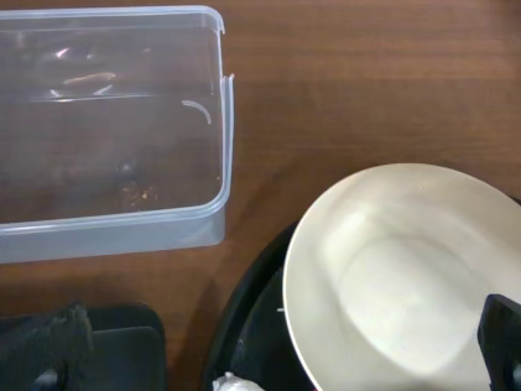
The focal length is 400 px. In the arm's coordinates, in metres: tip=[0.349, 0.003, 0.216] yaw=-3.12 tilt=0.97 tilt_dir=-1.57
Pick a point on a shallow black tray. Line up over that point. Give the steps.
Shallow black tray: pixel (253, 353)
Going straight down, the gripper lands at: (274, 376)
Gap right in the image ≈ -0.016 m
Gap up in the image ≈ 0.016 m
Image right, in the arm's axes = (cos(yaw), sin(yaw)) = (cos(-3.12), sin(-3.12)) = (-1.000, -0.022)
Image up, in the arm's axes = (-sin(yaw), cos(yaw)) = (0.022, -1.000)
Move = gap right · image right + gap up · image up = -0.016 · (-1.000, -0.022) + 0.016 · (0.022, -1.000) = (0.016, -0.016) m
Goal = tip + move = (0.349, 0.003) + (0.016, -0.016) = (0.365, -0.013) m
Distance to move = √(0.016² + (-0.016)²) = 0.023 m
Lined up before moving (within 0.02 m)? 0.023 ≥ 0.02, so no
